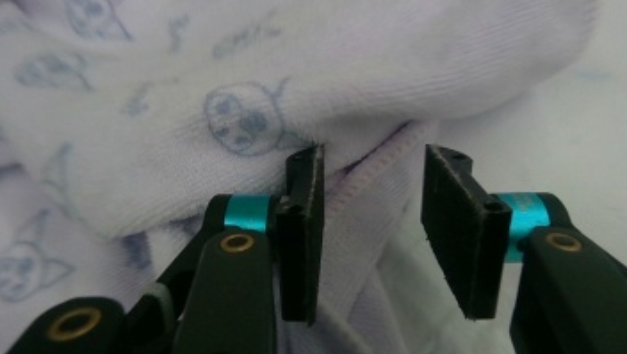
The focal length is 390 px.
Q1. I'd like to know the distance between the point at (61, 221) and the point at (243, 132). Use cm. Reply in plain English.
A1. From the point at (61, 221) to the point at (243, 132) it is 6.1 cm.

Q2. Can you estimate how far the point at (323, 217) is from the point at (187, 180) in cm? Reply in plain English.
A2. The point at (187, 180) and the point at (323, 217) sit about 3.7 cm from each other.

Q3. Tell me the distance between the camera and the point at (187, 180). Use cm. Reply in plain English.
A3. The camera sees the point at (187, 180) at a depth of 10.0 cm.

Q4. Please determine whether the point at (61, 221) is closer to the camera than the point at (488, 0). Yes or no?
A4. No

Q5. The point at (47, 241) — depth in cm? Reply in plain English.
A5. Seen from the camera, the point at (47, 241) lies at a depth of 11.2 cm.

